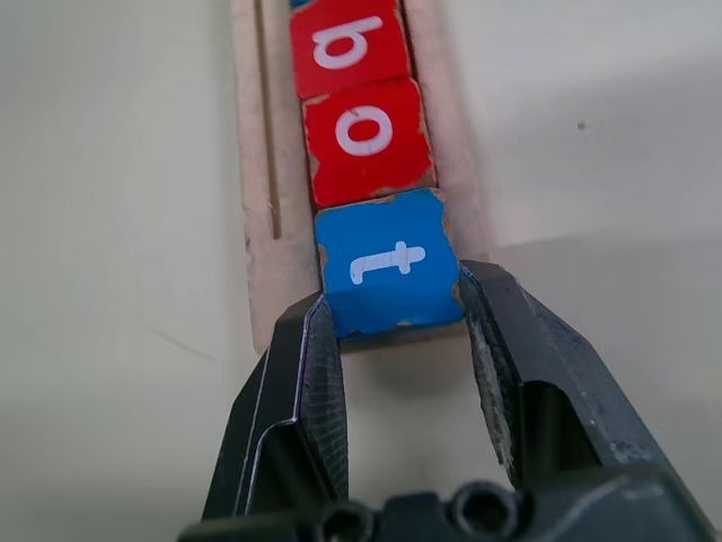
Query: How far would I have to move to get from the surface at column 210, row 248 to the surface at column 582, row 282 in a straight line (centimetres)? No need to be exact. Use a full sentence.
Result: The segment joining the surface at column 210, row 248 and the surface at column 582, row 282 has a length of 9 centimetres.
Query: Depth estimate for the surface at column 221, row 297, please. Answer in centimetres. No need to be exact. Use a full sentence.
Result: The range from the camera to the surface at column 221, row 297 is 11 centimetres.
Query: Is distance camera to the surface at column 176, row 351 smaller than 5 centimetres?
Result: No
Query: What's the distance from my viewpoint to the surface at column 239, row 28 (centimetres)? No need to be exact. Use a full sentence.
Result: In camera coordinates, the surface at column 239, row 28 has a depth of 13 centimetres.
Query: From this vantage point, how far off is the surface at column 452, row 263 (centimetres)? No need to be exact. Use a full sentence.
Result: From the lens, the surface at column 452, row 263 is about 10 centimetres away.
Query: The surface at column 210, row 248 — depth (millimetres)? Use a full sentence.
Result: The distance between the lens and the surface at column 210, row 248 is 117 millimetres.
